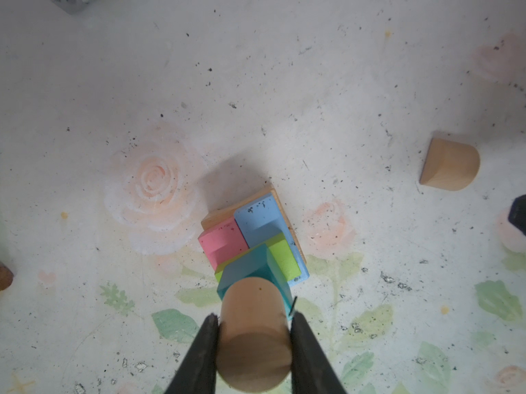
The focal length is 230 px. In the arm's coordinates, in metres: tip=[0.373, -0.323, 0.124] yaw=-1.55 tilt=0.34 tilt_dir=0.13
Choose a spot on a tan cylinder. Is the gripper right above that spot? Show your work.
Tan cylinder: at (255, 330)
Spot straight below the gripper: (253, 331)
Error right in the picture ≈ 0.001 m
Error up in the picture ≈ 0.009 m
Picture right, in the arm's axes = (cos(yaw), sin(yaw)) = (cos(-1.55), sin(-1.55)) = (0.021, -1.000)
Picture up, in the arm's axes = (-sin(yaw), cos(yaw)) = (1.000, 0.021)
Move = error right · picture right + error up · picture up = 0.001 · (0.021, -1.000) + 0.009 · (1.000, 0.021) = (0.009, -0.001) m
Goal = tip + move = (0.373, -0.323) + (0.009, -0.001) = (0.382, -0.324) m
Distance to move = √(0.009² + (-0.001)²) = 0.009 m
Lined up (within 0.02 m)? 0.009 < 0.02, so yes
